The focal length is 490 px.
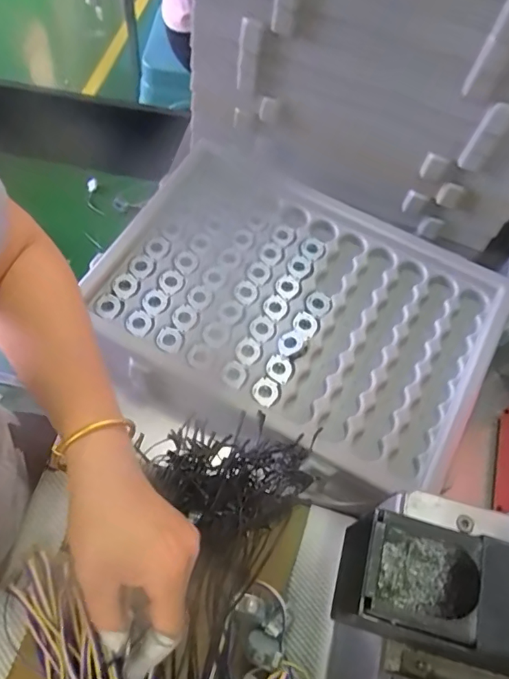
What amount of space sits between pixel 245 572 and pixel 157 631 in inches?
5.10

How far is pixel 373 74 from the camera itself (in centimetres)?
53.4

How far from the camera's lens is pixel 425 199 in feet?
2.03

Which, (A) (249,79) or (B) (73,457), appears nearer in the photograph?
(B) (73,457)

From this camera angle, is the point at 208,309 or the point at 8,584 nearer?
the point at 8,584

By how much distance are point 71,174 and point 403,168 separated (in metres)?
0.69

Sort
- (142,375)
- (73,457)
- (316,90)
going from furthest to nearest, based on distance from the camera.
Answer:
(316,90)
(142,375)
(73,457)

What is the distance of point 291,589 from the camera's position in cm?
37.1

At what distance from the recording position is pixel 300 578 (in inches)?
14.71

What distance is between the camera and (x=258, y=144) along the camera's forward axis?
63.0 centimetres

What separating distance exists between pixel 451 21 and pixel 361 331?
0.906 ft

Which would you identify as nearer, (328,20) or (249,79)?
(328,20)

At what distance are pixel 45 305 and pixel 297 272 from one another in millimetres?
290

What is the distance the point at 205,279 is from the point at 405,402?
238 mm

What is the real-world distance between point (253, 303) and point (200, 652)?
1.080ft

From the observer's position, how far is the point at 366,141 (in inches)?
23.46

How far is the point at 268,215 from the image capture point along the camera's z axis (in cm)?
58.8

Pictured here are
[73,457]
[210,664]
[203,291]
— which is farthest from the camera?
[203,291]

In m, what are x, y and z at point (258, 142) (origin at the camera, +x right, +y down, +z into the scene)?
(0.003, -0.231, 0.629)

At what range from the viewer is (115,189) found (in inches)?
39.08

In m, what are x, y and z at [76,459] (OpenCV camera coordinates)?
(-0.100, 0.068, 0.261)

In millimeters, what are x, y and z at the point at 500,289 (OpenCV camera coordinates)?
(263, -49, 553)

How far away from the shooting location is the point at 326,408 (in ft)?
1.53
